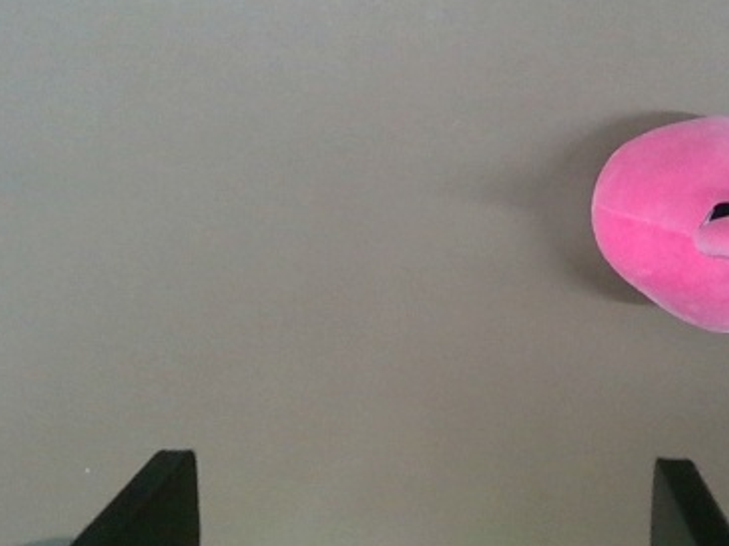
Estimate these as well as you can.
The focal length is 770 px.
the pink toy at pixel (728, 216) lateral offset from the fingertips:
Right: 0.15 m
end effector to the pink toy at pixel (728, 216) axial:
0.27 m
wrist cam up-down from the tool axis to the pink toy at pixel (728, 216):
Up: 0.04 m
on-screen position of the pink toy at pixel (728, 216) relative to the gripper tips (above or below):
Above
